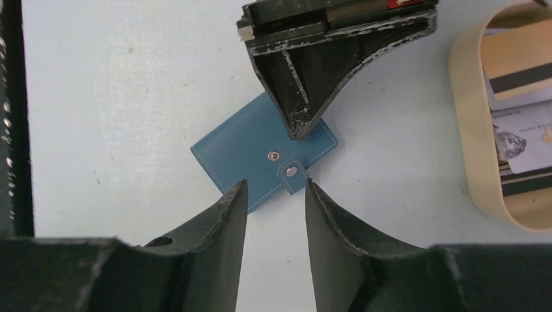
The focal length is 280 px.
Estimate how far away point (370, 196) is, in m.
0.262
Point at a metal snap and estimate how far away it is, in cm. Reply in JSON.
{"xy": [292, 170], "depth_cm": 22.8}
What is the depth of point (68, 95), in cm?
23.8
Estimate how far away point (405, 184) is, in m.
0.264
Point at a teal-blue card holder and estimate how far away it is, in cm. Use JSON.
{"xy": [248, 151], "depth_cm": 22.9}
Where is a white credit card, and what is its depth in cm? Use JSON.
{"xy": [522, 123], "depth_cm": 23.0}
